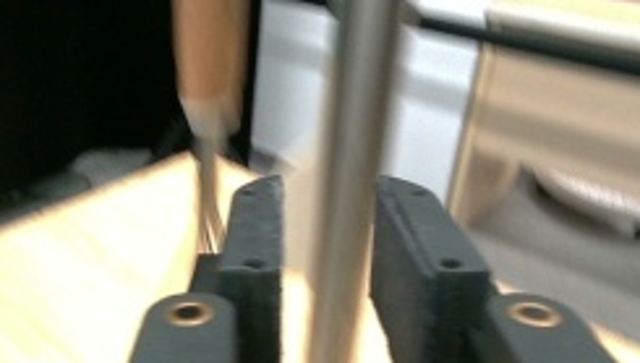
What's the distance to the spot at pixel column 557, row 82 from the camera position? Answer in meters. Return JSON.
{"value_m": 1.37}
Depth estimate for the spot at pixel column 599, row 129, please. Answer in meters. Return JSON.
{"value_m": 1.34}
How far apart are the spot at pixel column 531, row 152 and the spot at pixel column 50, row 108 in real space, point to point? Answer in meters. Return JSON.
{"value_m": 1.25}
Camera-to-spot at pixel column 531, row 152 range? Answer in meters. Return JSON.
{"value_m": 1.46}
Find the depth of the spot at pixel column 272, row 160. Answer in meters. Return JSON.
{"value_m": 1.95}
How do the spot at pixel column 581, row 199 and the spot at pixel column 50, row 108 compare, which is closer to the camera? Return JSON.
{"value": "spot at pixel column 50, row 108"}
